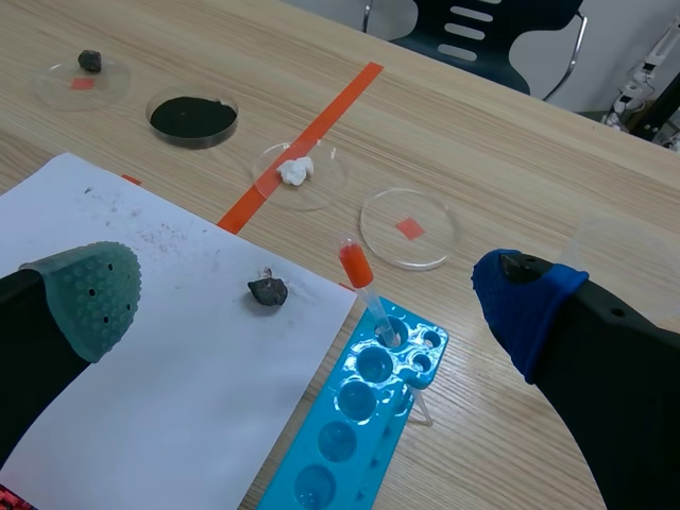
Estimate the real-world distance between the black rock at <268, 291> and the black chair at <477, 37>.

About 1101 mm.

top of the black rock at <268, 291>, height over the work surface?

About 18 mm.

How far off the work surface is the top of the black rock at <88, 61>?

About 22 mm.

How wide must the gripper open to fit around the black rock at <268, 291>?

About 27 mm.

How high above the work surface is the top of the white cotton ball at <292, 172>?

About 15 mm.

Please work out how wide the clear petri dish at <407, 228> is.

About 91 mm.

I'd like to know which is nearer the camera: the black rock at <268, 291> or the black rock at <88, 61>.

The black rock at <268, 291>.

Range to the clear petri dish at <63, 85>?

About 430 mm.

